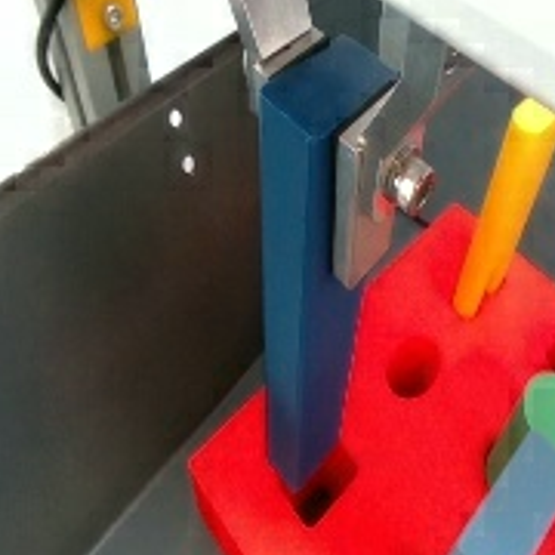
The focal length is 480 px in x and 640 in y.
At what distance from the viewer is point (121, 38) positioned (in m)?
0.27

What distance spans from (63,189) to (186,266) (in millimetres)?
75

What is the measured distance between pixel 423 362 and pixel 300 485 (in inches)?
4.45

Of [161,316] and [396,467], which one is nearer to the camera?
[396,467]

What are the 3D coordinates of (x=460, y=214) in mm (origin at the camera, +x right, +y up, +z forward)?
(130, 34, 336)

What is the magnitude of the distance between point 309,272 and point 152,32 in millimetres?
279

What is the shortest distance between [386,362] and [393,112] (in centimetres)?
17.7

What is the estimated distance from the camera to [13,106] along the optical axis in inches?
11.41

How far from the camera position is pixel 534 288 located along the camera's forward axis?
300 mm

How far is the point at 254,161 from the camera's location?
29.1 centimetres

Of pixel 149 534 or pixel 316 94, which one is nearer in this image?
pixel 316 94

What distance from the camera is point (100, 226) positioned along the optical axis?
9.04 inches

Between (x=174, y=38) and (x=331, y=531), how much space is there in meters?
0.29

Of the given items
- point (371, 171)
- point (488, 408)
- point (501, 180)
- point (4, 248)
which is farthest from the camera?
point (488, 408)

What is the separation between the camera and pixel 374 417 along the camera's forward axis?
0.25 metres

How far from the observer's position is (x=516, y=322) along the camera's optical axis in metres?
0.29

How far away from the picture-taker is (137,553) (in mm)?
264

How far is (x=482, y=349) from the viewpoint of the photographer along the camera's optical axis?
0.28m

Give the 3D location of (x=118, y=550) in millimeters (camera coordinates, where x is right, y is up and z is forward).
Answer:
(-88, -114, 265)

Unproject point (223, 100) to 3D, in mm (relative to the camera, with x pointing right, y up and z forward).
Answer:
(-29, 71, 265)

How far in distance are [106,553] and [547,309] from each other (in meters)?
0.28

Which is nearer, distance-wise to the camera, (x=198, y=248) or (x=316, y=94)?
(x=316, y=94)

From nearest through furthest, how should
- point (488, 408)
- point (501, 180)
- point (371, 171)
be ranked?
point (371, 171) → point (501, 180) → point (488, 408)
